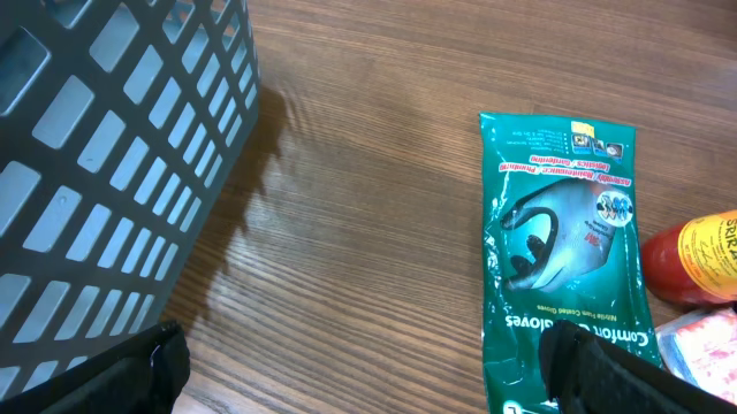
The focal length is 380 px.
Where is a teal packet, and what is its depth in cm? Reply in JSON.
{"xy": [561, 245], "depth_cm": 29.8}
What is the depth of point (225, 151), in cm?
28.6
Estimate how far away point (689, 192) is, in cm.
33.3
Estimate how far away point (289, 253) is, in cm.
31.1
